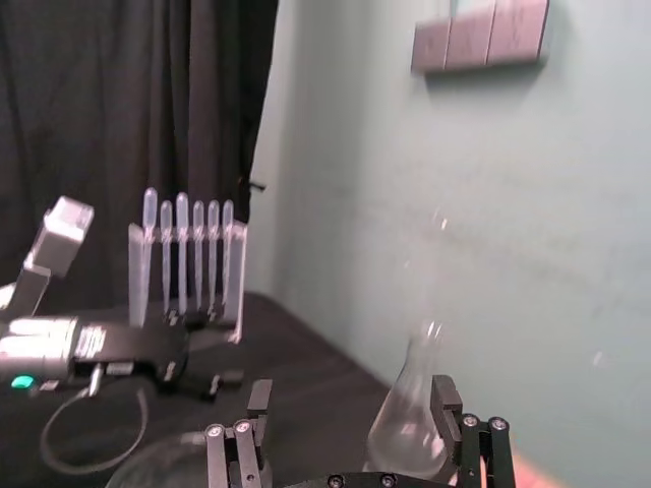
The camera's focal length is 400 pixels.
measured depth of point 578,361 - 65.3 centimeters.
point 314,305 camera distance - 136.8 centimeters.
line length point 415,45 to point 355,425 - 72.9 centimeters.
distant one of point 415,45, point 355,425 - Point 415,45.
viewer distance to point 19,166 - 102.0 centimeters.
